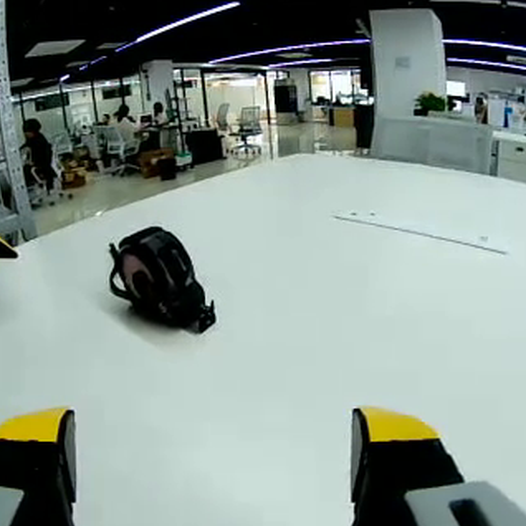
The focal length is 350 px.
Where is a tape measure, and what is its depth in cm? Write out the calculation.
Pixel: (157, 277)
Edges: (131, 234), (175, 326)
Apparent span = √((175 - 131)² + (326 - 234)²) = 102 px
Actual span ≈ 9.7 cm
Depth = focal length × actual span / apparent span = 350 × 9.7 / 102 = 33.3 cm
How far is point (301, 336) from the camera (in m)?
0.291
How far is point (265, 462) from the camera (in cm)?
18.1
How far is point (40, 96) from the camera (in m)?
4.797
